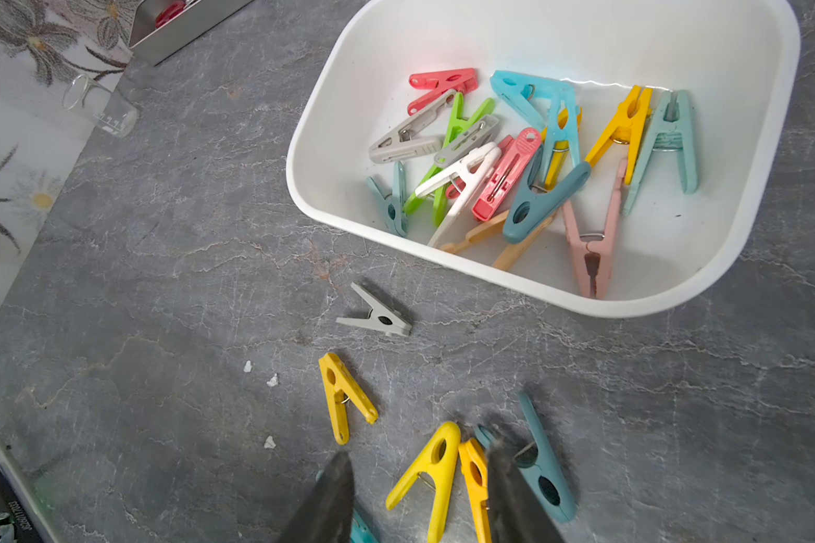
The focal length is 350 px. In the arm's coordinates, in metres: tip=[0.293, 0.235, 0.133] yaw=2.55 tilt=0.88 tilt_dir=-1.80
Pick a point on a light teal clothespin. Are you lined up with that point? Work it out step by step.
Light teal clothespin: pixel (671, 125)
Going straight down, the gripper lands at: (494, 443)
Error right in the picture ~ 0.109 m
Error up in the picture ~ 0.155 m
Picture right, in the arm's axes = (cos(yaw), sin(yaw)) = (cos(2.55), sin(2.55)) = (-0.830, 0.558)
Picture up, in the arm's axes = (-sin(yaw), cos(yaw)) = (-0.558, -0.830)
Move = error right * picture right + error up * picture up = 0.109 * (-0.830, 0.558) + 0.155 * (-0.558, -0.830) = (-0.177, -0.068) m
Target = tip + move = (0.293, 0.235) + (-0.177, -0.068) = (0.116, 0.167) m
Distance to move = sqrt((-0.177)**2 + (-0.068)**2) = 0.190 m
Lined up (within 0.02 m)? 0.190 >= 0.02, so no
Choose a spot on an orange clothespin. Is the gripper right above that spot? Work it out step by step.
Orange clothespin: pixel (625, 128)
Going straight down, the gripper lands at: (494, 443)
Error right in the picture ~ 0.089 m
Error up in the picture ~ 0.162 m
Picture right, in the arm's axes = (cos(yaw), sin(yaw)) = (cos(2.55), sin(2.55)) = (-0.830, 0.558)
Picture up, in the arm's axes = (-sin(yaw), cos(yaw)) = (-0.558, -0.830)
Move = error right * picture right + error up * picture up = 0.089 * (-0.830, 0.558) + 0.162 * (-0.558, -0.830) = (-0.164, -0.085) m
Target = tip + move = (0.293, 0.235) + (-0.164, -0.085) = (0.129, 0.150) m
Distance to move = sqrt((-0.164)**2 + (-0.085)**2) = 0.185 m
Lined up (within 0.02 m)? 0.185 >= 0.02, so no
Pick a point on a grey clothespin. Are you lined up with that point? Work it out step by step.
Grey clothespin: pixel (382, 318)
Going straight down, the gripper lands at: (494, 443)
Error right in the picture ~ -0.071 m
Error up in the picture ~ 0.070 m
Picture right, in the arm's axes = (cos(yaw), sin(yaw)) = (cos(2.55), sin(2.55)) = (-0.830, 0.558)
Picture up, in the arm's axes = (-sin(yaw), cos(yaw)) = (-0.558, -0.830)
Move = error right * picture right + error up * picture up = -0.071 * (-0.830, 0.558) + 0.070 * (-0.558, -0.830) = (0.020, -0.098) m
Target = tip + move = (0.293, 0.235) + (0.020, -0.098) = (0.313, 0.137) m
Distance to move = sqrt(0.020**2 + (-0.098)**2) = 0.100 m
Lined up (within 0.02 m)? 0.100 >= 0.02, so no
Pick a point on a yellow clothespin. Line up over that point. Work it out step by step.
Yellow clothespin: pixel (340, 386)
Going straight down, the gripper lands at: (494, 443)
Error right in the picture ~ -0.100 m
Error up in the picture ~ 0.029 m
Picture right, in the arm's axes = (cos(yaw), sin(yaw)) = (cos(2.55), sin(2.55)) = (-0.830, 0.558)
Picture up, in the arm's axes = (-sin(yaw), cos(yaw)) = (-0.558, -0.830)
Move = error right * picture right + error up * picture up = -0.100 * (-0.830, 0.558) + 0.029 * (-0.558, -0.830) = (0.067, -0.080) m
Target = tip + move = (0.293, 0.235) + (0.067, -0.080) = (0.360, 0.155) m
Distance to move = sqrt(0.067**2 + (-0.080)**2) = 0.104 m
Lined up before the move (within 0.02 m)? 0.104 >= 0.02, so no
